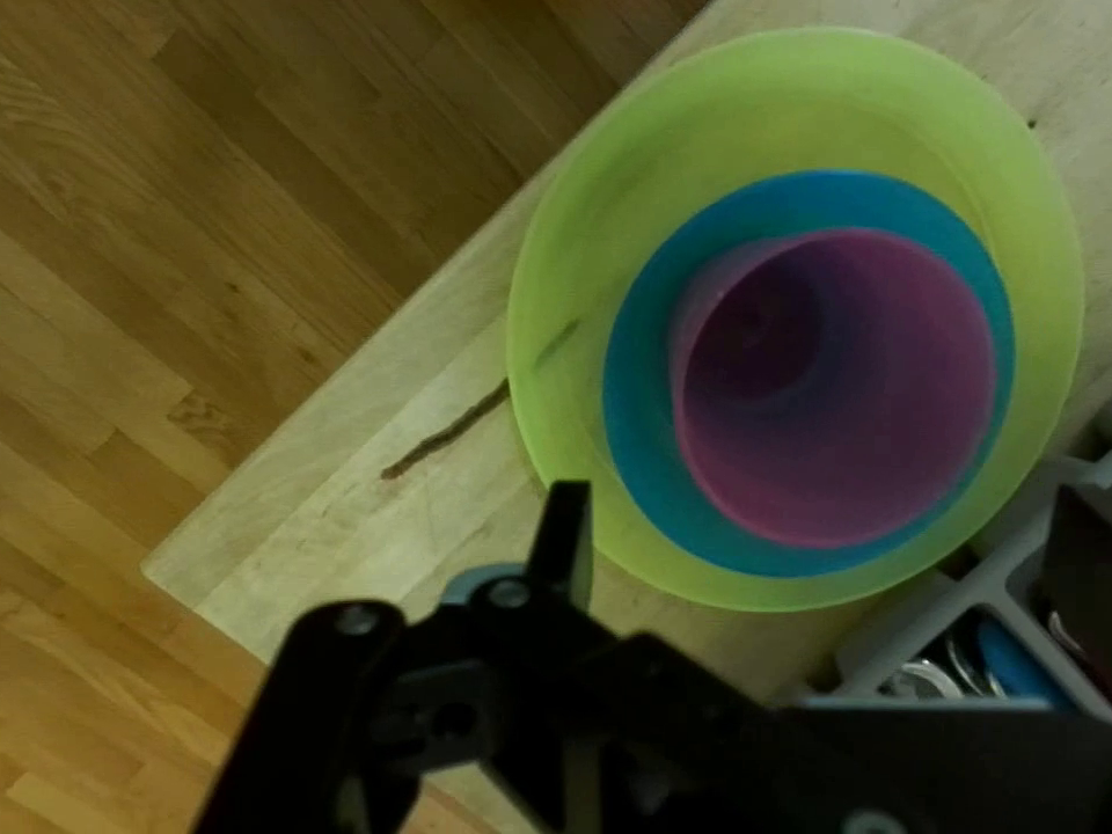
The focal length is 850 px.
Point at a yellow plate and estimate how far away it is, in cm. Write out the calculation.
Position in the image: (796, 100)
Edge pixels: (509, 319), (1081, 319)
Apparent size = 1081 - 509 = 572 px
Real size ≈ 18.3 cm
Distance from the camera = focal length * real size / apparent size = 850 * 18.3 / 572 = 27.2 cm
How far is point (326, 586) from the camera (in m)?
0.288
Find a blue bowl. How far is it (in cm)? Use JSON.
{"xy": [806, 200], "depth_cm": 22.1}
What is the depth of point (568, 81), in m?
1.088
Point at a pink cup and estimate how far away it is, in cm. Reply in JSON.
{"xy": [832, 351], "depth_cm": 27.1}
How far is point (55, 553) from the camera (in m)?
1.183
